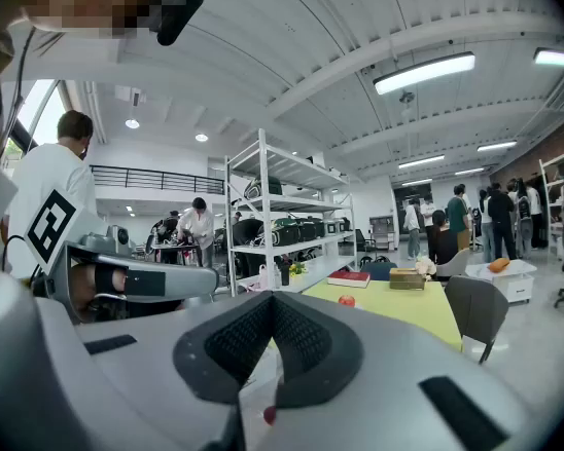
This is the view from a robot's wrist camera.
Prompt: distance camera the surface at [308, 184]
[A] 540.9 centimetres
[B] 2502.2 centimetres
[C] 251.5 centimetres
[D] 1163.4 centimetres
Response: C

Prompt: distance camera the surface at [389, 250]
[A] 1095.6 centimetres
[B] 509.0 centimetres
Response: B

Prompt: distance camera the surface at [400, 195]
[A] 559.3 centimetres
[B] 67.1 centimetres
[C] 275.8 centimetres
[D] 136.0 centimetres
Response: A

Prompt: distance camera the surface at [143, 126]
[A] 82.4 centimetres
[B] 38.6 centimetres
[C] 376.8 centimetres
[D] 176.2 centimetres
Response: C

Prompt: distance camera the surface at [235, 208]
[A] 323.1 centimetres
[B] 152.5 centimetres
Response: B

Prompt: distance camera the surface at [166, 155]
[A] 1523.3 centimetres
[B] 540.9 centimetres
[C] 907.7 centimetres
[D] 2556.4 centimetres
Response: B

